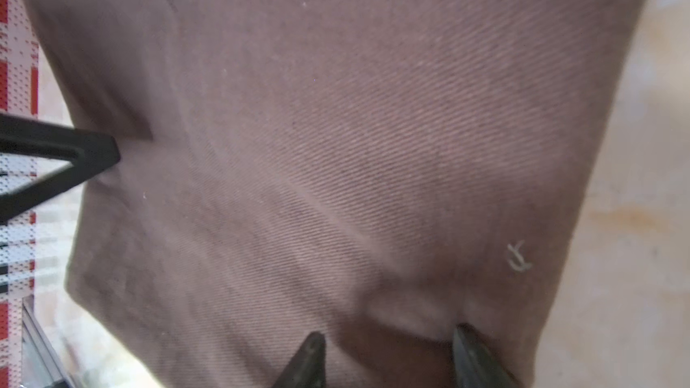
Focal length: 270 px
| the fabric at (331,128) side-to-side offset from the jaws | Left 0.7 inches |
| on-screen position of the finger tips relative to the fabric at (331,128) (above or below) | Below |
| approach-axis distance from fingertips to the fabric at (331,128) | 1.1 inches |
